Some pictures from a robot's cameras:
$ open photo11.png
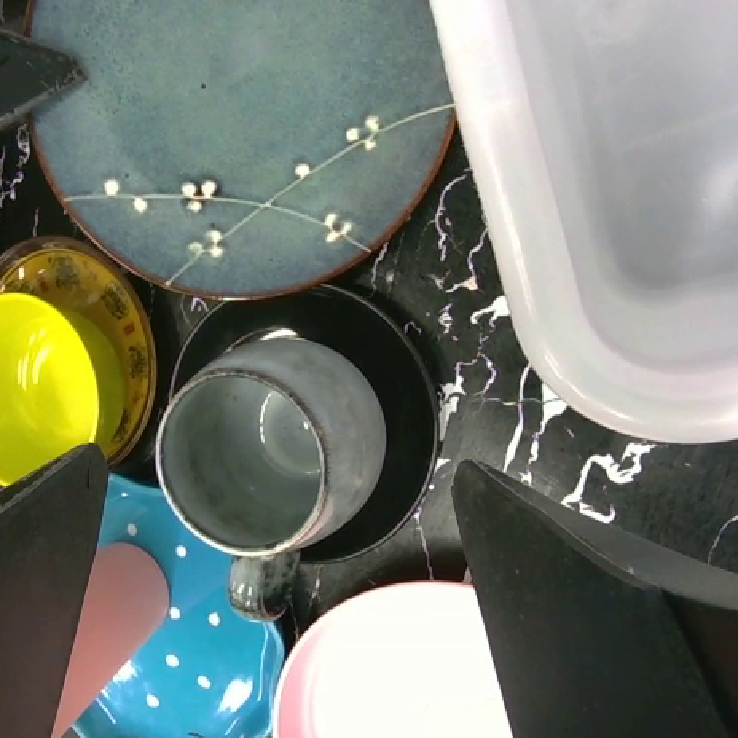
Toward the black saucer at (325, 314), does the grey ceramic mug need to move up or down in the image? Up.
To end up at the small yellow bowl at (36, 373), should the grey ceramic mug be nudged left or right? Left.
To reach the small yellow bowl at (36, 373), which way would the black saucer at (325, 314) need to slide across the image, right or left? Left.
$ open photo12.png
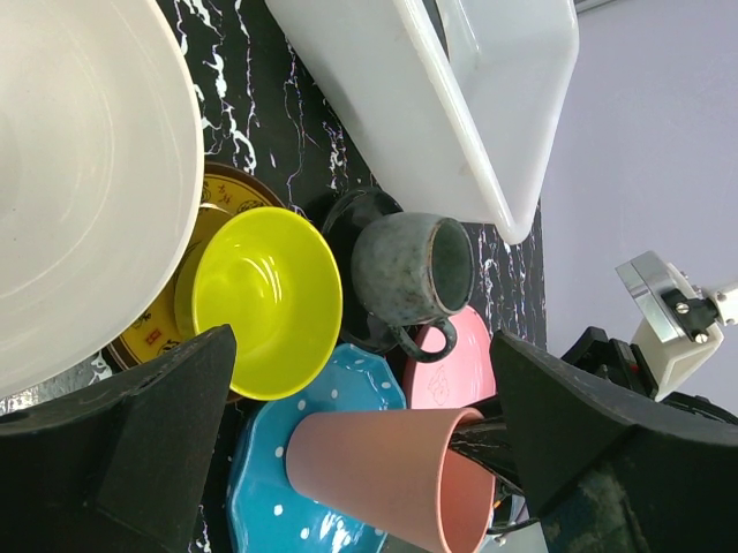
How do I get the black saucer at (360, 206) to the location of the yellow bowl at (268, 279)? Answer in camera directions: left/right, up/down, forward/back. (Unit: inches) 2.4 inches to the left, then 2.5 inches down, then 3.2 inches back.
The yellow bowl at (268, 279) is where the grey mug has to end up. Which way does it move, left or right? Left.
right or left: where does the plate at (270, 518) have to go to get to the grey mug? Right.
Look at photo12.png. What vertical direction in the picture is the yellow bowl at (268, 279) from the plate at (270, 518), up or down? Up.
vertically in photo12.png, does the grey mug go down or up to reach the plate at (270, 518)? Down.
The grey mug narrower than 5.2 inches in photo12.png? Yes.
